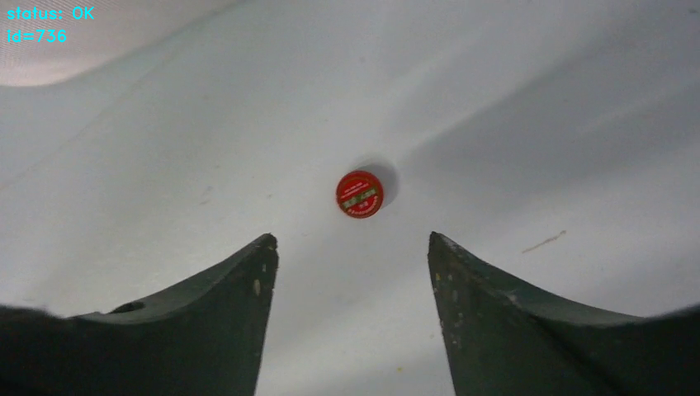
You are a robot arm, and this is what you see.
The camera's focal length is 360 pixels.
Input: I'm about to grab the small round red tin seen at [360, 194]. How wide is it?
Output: Best guess: 2.6 cm.
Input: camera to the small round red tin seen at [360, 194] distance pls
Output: I'd say 19.0 cm.
